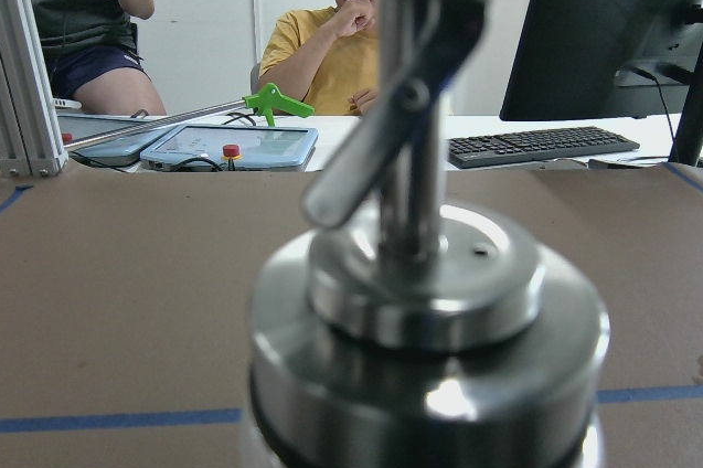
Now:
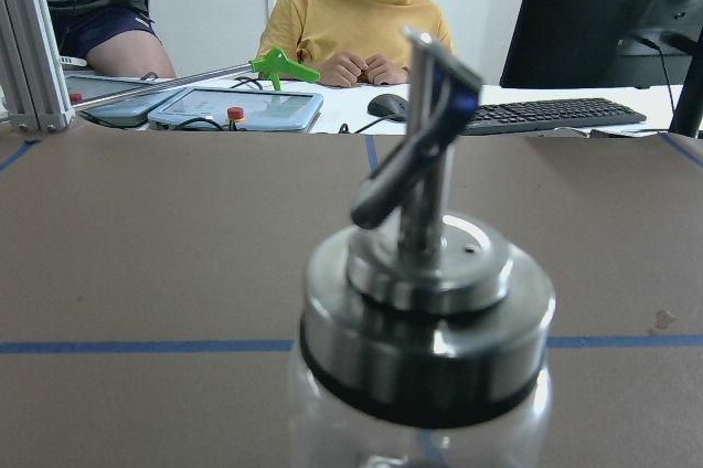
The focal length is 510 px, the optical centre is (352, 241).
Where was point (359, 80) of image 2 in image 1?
[352, 113]
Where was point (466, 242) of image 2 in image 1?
moved
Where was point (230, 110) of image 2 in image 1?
[225, 148]
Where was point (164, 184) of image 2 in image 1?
[166, 231]
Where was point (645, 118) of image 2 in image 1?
[638, 146]
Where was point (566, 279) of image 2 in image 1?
hidden
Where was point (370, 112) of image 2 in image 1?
hidden
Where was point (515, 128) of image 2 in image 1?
[513, 159]
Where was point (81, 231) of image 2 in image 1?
[79, 285]
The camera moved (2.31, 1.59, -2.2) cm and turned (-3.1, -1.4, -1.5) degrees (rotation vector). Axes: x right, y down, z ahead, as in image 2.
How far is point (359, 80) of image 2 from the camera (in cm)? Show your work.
Match in image 1: (352, 113)
Lens distortion: small
Corrected for the turn = (352, 113) rotated by (3.1, 1.4, 1.5) degrees = (368, 83)
Shift in x = 368 - 359 = 9 px, too small to triangulate
Depth by eye ≈ 130.8 cm
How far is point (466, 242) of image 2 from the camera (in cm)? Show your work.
Match in image 1: it moved, so can't triangulate
Depth by eye ≈ 12.5 cm
